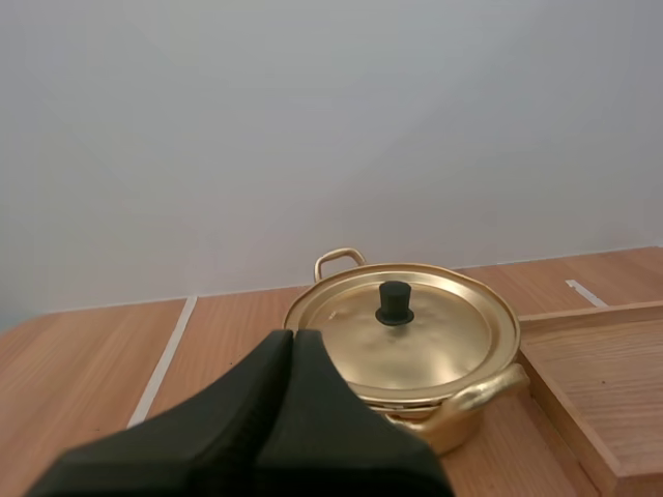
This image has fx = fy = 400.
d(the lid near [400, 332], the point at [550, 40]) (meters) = 0.35
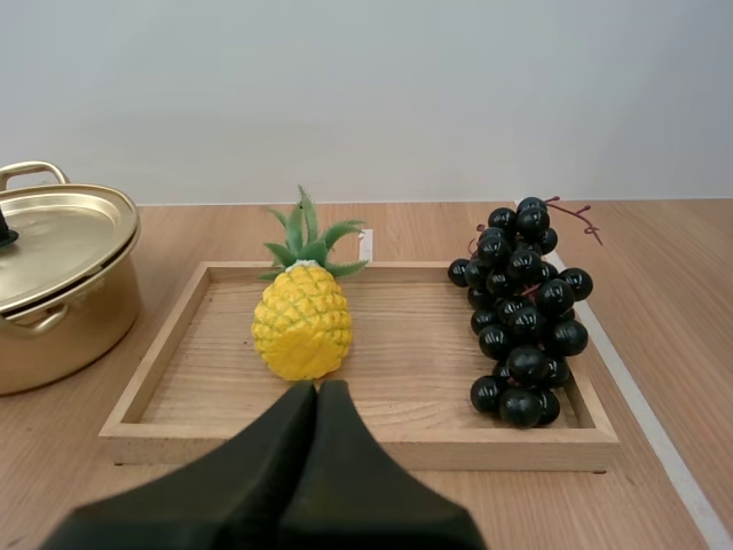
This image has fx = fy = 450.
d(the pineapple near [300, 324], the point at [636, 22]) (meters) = 0.39
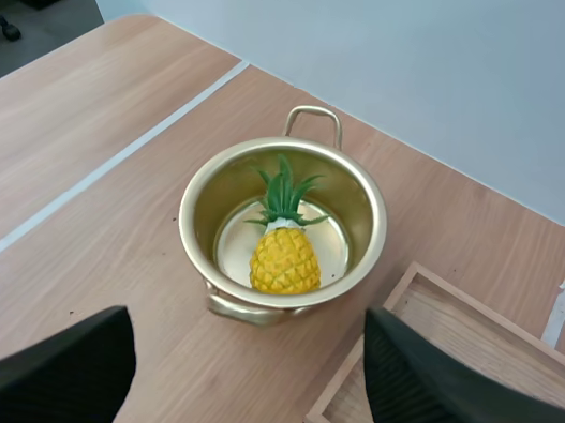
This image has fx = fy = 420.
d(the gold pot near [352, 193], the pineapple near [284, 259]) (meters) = 0.09
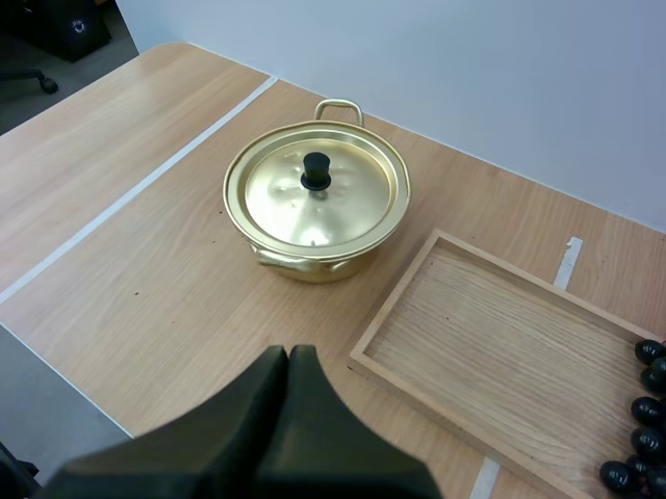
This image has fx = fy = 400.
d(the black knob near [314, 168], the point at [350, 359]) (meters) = 0.16
